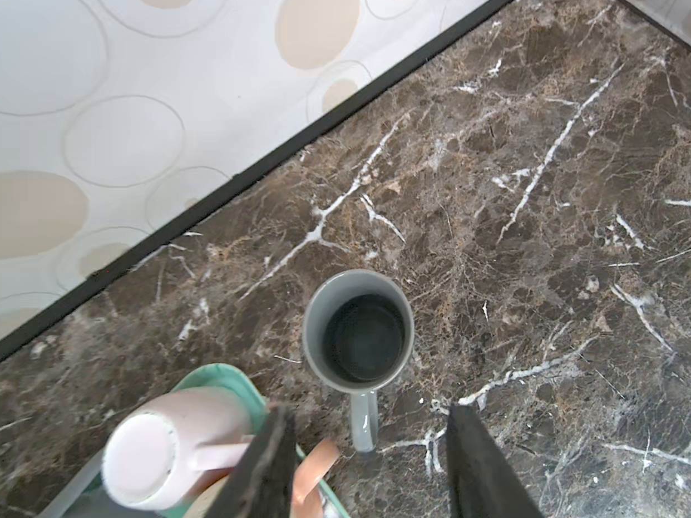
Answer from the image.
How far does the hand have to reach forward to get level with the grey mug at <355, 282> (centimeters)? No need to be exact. 18 cm
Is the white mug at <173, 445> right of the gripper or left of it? Left
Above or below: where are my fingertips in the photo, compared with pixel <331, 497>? Above
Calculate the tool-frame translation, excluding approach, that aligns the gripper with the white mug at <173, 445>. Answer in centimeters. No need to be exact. Left 13 cm / down 16 cm
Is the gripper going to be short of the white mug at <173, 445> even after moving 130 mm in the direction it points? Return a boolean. False
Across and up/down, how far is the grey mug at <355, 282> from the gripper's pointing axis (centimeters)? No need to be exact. Left 1 cm / down 9 cm
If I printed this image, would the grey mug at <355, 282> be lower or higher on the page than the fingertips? Higher
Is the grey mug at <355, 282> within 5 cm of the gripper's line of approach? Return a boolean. False
